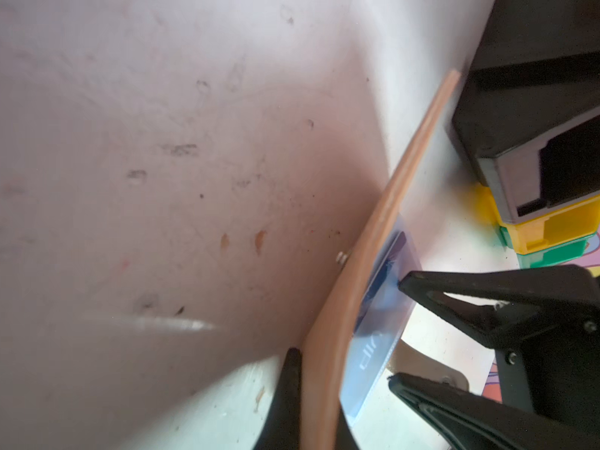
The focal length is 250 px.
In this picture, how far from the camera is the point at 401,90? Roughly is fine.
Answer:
112 mm or so.
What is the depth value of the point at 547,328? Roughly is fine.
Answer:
126 mm or so.
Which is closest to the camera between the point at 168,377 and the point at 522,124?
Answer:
The point at 168,377 is closer.
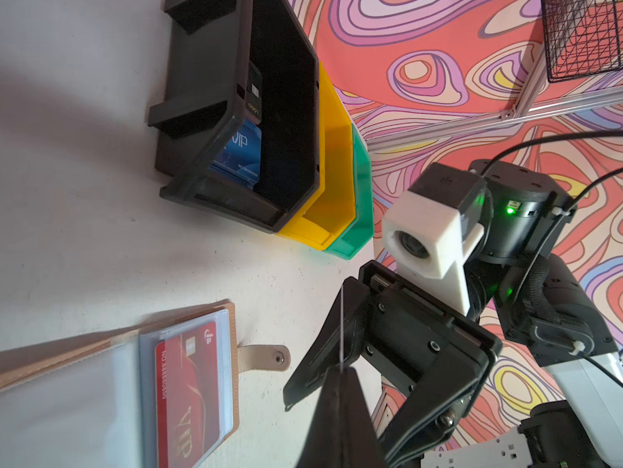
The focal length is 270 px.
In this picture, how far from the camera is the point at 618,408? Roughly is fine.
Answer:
229 mm or so.
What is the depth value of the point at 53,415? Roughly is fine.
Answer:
138 mm or so.
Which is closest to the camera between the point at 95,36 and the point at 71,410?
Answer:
The point at 71,410 is closer.
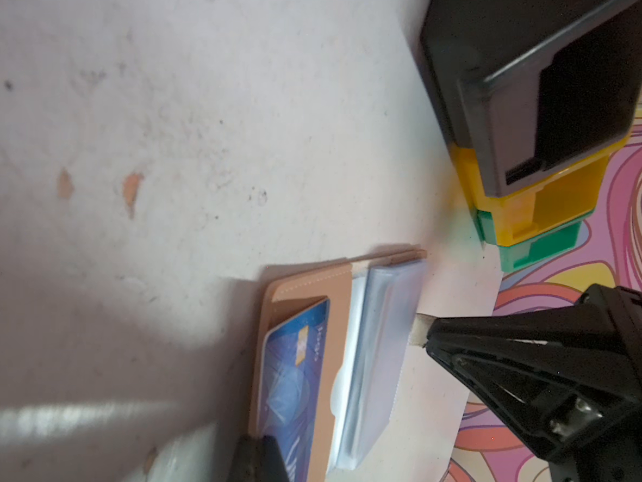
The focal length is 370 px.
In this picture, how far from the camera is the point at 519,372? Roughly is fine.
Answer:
198 mm or so.
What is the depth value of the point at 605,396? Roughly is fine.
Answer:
185 mm or so.
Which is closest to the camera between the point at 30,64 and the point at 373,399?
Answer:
The point at 30,64 is closer.
